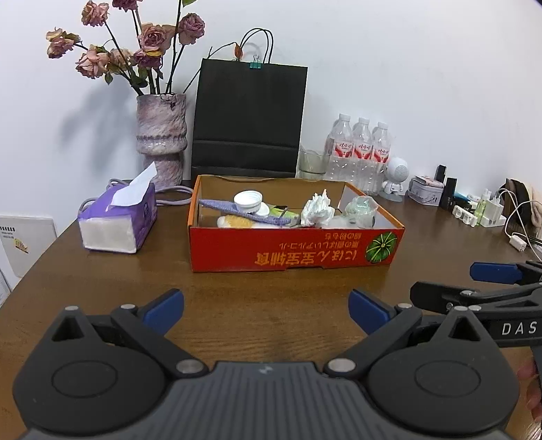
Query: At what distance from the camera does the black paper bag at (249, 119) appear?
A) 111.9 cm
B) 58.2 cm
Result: B)
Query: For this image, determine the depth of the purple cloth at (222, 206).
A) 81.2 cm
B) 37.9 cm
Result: B)
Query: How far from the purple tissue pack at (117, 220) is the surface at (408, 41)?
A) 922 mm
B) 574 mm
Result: A)
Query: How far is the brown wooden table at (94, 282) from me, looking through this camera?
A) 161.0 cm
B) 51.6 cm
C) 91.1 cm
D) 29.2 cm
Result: D)
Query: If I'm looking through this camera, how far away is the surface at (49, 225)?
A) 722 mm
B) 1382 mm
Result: A)
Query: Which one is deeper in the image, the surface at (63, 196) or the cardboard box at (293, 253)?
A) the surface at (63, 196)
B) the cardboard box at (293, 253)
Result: A)
